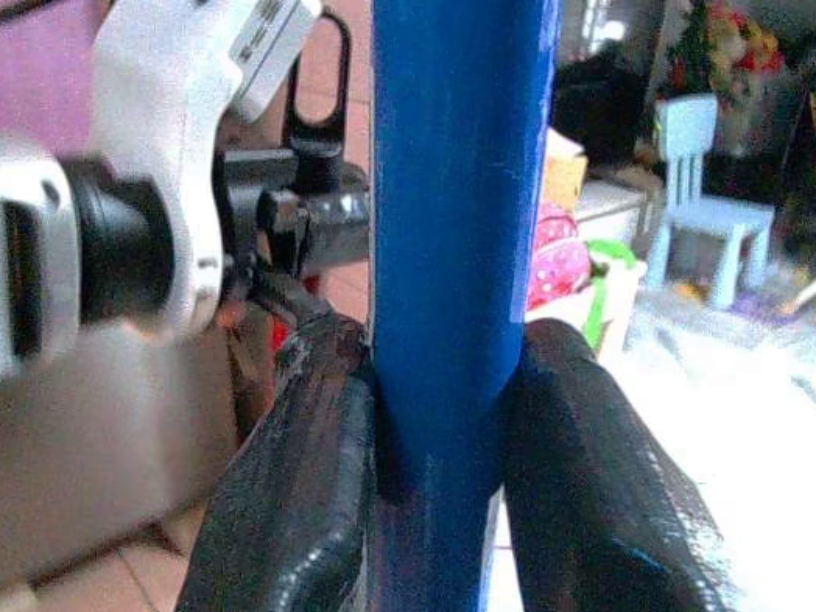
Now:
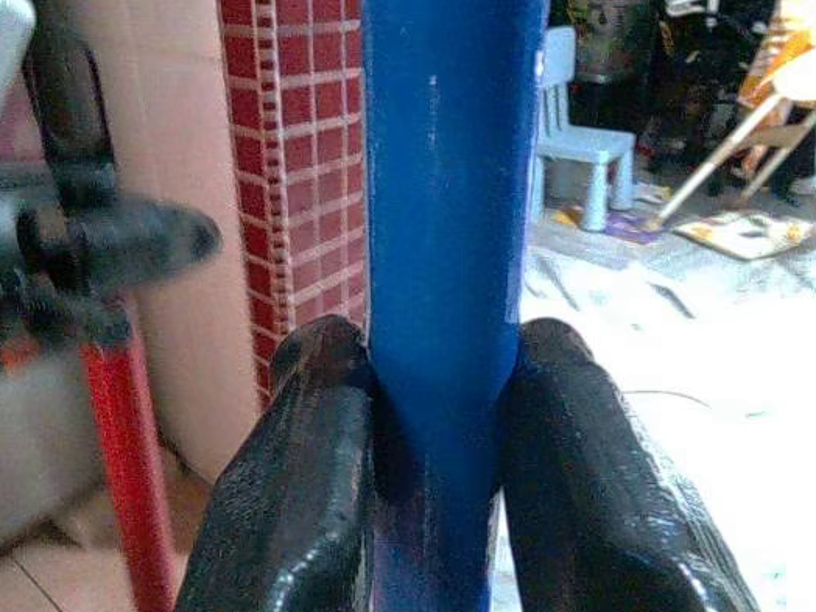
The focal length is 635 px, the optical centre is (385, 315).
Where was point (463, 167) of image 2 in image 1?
moved
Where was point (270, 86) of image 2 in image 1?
hidden
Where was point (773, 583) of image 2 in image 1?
out of view
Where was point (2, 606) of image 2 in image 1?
[104, 599]
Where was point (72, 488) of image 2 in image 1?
[181, 495]
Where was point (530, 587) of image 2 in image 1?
on the gripper
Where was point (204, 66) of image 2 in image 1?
hidden
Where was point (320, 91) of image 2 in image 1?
hidden
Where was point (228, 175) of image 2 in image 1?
hidden
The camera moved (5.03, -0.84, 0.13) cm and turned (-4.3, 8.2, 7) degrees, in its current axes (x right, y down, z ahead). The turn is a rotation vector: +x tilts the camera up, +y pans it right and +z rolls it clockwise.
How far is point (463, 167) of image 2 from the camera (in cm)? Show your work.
Match in image 1: it moved, so can't triangulate
Estimated depth ≈ 6.7 cm
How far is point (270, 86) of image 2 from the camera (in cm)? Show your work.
Match in image 1: hidden, so can't triangulate
Estimated depth ≈ 66.7 cm
